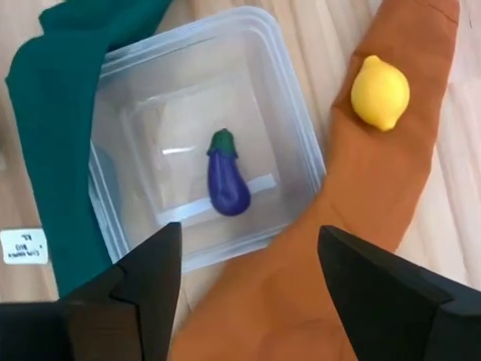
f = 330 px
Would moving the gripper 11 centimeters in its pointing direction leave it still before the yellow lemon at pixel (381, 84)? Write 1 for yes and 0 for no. 1
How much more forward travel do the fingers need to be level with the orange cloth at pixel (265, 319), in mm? About 121 millimeters.
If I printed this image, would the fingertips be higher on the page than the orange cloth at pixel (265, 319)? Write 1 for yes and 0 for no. 1.
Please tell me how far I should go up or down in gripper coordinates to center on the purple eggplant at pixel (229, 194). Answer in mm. 48 millimeters down.
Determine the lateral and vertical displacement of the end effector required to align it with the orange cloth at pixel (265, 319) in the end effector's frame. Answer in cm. 3.0 centimeters to the right / 14.8 centimeters down.
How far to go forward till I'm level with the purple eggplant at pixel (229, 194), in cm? About 15.7 centimeters.
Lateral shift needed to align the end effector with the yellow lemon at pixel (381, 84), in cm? 12.1 centimeters to the right.
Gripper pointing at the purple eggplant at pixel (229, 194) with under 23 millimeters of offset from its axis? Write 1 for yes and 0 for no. 0
